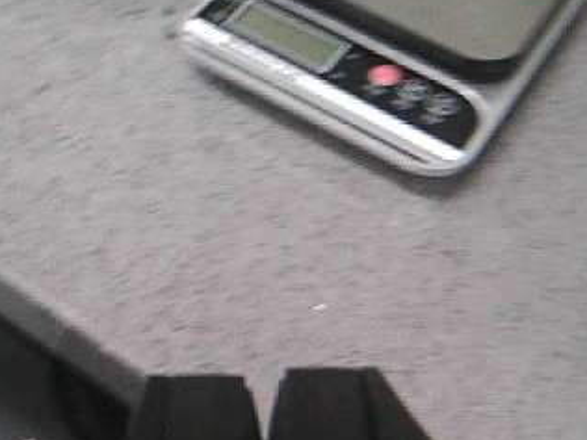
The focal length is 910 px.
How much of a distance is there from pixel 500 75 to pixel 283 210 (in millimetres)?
117

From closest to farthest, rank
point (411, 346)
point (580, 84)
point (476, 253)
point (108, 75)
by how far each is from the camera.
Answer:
point (411, 346)
point (476, 253)
point (108, 75)
point (580, 84)

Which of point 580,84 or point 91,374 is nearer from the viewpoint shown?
point 91,374

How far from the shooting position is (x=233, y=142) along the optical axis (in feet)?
1.331

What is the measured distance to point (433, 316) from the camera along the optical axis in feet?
1.193

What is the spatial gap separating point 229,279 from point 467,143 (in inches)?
4.60

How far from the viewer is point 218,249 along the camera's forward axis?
1.216 feet

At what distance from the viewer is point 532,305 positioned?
1.220 feet

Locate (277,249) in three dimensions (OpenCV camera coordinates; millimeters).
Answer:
(-7, 12, 374)

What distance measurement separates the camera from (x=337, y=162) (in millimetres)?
405

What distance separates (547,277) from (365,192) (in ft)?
0.268

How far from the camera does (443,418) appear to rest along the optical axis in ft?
1.110

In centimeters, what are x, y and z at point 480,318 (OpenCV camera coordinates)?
(7.3, 3.8, 36.5)

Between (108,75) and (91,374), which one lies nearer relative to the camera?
(91,374)

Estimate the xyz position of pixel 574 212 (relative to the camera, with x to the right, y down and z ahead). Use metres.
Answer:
(0.121, -0.003, 0.403)

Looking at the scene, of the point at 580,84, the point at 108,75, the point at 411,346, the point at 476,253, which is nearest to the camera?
the point at 411,346

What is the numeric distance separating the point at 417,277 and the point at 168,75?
0.497ft

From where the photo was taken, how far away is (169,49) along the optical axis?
1.431 ft

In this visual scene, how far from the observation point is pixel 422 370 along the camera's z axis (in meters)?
0.349

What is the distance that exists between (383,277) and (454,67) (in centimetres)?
10.5

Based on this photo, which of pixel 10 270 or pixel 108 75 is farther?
pixel 108 75

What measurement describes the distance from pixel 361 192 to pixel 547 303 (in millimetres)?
88

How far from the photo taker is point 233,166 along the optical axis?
1.305 feet
